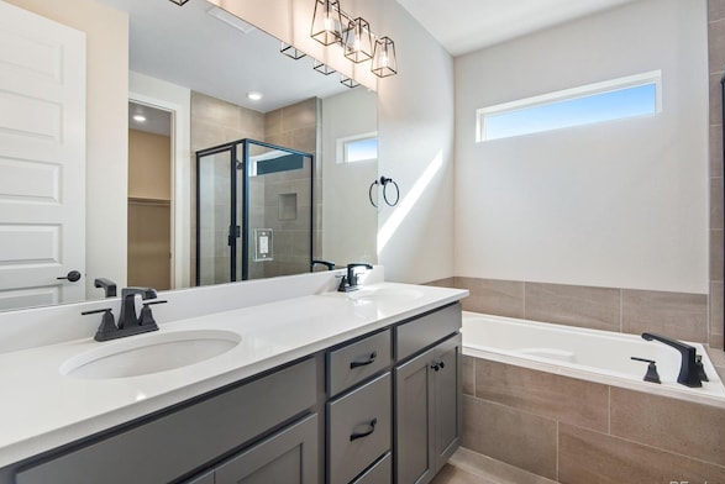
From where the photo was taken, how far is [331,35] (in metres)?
1.85

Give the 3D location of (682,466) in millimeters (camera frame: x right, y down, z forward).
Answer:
(1342, 941, 1564)

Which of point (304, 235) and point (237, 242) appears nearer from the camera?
point (237, 242)

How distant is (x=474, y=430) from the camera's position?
2048 mm

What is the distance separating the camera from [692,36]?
2.26m

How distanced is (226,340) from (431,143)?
7.41 ft

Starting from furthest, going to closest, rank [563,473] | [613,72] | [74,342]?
[613,72], [563,473], [74,342]

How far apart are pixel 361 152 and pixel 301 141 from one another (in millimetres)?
475

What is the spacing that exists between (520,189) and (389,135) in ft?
3.96

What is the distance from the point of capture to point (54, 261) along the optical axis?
1.00 m

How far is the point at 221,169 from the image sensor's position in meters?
1.41

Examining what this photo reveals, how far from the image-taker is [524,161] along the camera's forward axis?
9.32 feet

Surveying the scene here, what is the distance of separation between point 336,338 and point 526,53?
9.30 feet

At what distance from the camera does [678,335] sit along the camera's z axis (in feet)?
7.68

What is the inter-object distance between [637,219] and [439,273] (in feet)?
4.54

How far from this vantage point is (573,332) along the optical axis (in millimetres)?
2557

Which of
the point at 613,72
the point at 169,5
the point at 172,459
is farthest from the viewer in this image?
the point at 613,72

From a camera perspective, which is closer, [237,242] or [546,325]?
[237,242]

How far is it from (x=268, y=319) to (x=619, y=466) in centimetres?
172

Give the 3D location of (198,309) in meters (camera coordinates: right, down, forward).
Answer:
(-0.60, 0.24, 1.29)

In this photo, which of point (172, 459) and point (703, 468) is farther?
point (703, 468)

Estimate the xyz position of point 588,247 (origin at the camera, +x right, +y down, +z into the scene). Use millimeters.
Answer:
(1613, 38, 2611)

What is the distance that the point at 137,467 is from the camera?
2.16 ft
